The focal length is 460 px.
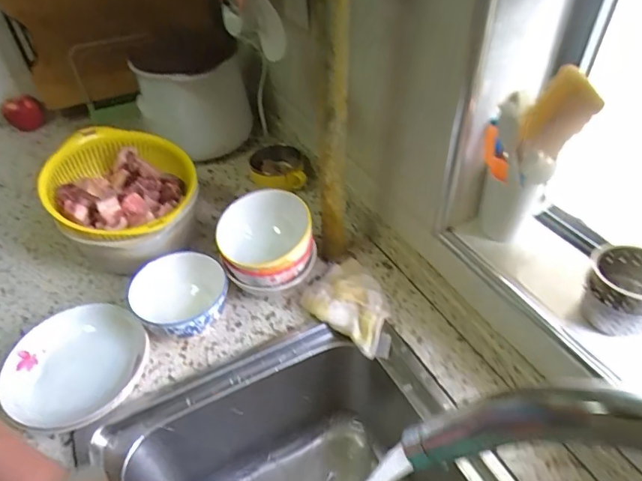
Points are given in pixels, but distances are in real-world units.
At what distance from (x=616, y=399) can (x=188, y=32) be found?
859 mm

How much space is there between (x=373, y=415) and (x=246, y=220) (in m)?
0.35

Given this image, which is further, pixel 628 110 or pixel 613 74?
pixel 628 110

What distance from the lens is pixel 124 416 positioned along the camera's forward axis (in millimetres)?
529

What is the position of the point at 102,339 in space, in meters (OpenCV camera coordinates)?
(-0.282, 0.127, 0.581)

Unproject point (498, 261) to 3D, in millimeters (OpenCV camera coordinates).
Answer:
(221, 26, 585)

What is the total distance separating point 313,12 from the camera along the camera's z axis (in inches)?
25.00

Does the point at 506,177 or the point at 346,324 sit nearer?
the point at 506,177

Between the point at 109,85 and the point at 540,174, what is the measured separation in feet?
2.77

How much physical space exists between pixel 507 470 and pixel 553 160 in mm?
321

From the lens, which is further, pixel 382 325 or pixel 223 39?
pixel 223 39

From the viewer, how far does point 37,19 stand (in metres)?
0.89

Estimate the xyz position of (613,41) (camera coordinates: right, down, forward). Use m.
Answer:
(0.307, -0.208, 0.502)

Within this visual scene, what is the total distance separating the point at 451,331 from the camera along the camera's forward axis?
1.978 feet

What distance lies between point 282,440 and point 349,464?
0.11 meters

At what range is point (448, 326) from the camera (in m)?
0.61

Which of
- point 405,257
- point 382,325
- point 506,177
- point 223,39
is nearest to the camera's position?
point 506,177

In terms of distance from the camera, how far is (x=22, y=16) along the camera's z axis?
2.925 ft

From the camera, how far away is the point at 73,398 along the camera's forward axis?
1.818 feet

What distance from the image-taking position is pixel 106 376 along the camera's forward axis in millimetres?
567

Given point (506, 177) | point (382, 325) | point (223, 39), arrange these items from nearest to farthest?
point (506, 177) → point (382, 325) → point (223, 39)

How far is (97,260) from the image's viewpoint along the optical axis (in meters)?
0.72

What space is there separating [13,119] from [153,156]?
0.51 meters
